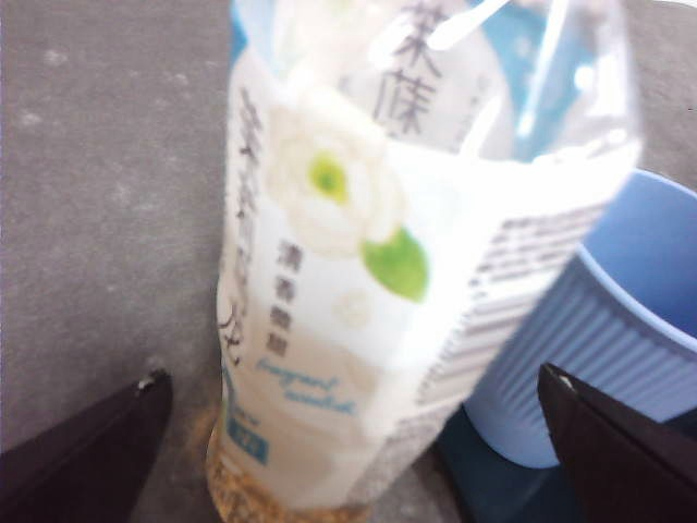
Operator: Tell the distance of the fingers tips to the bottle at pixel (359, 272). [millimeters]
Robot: About 61 millimeters.
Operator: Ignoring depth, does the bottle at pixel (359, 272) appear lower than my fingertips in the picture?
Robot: No.
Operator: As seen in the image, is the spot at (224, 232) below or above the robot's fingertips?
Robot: Above.
